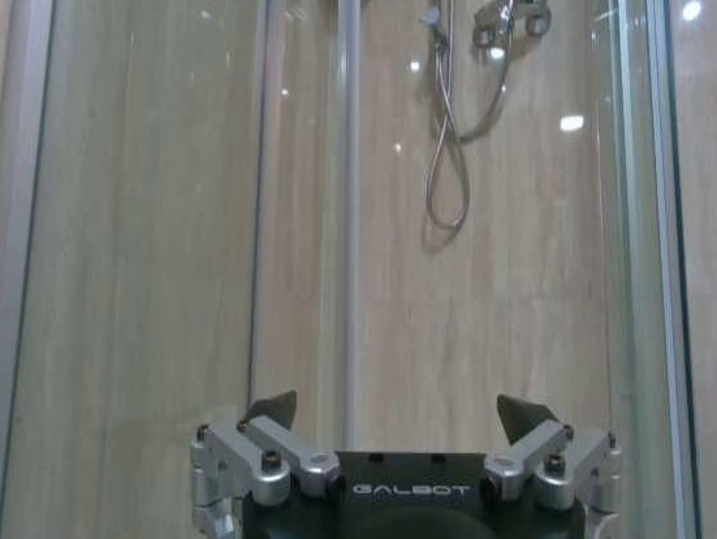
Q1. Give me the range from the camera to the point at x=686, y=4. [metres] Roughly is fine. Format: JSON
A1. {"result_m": 0.98}

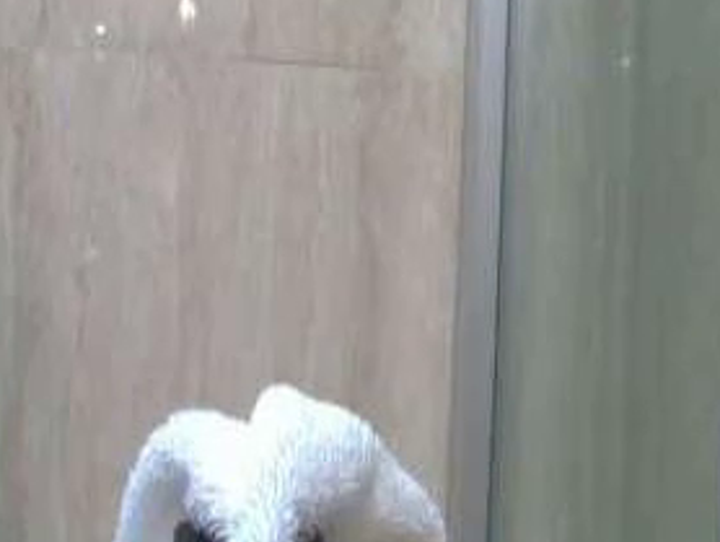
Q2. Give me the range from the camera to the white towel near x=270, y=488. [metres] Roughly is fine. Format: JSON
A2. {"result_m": 0.19}

